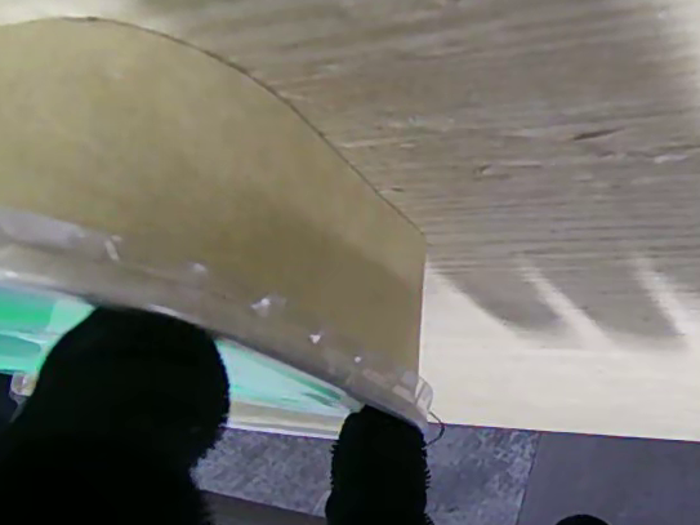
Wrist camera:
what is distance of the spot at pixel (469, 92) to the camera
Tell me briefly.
Around 10.6 centimeters.
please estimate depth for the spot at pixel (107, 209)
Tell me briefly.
About 9.8 centimeters from the camera.
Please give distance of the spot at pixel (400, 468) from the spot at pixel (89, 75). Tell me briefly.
Estimated: 7.5 centimeters.
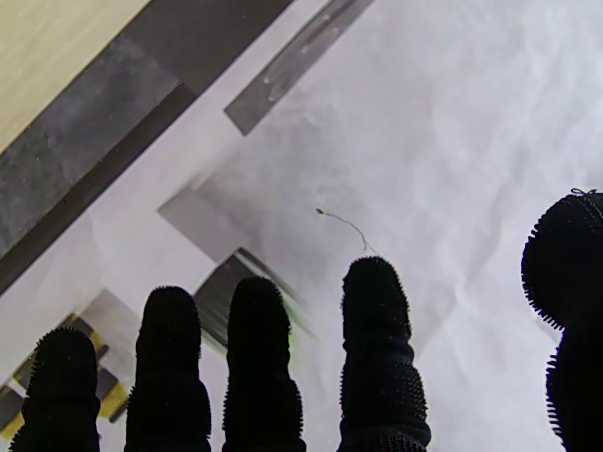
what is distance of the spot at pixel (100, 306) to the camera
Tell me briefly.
Around 39.4 centimeters.
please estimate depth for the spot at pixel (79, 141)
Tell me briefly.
About 41.2 centimeters from the camera.
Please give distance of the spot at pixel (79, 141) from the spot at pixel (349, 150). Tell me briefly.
Estimated: 26.0 centimeters.
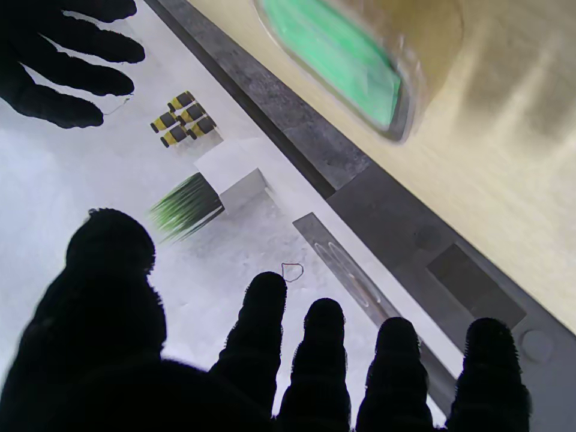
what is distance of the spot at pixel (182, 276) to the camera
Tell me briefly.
Around 49.3 centimeters.
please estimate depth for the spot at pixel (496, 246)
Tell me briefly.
About 30.7 centimeters from the camera.
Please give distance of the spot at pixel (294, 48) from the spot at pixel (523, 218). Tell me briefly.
Estimated: 20.1 centimeters.
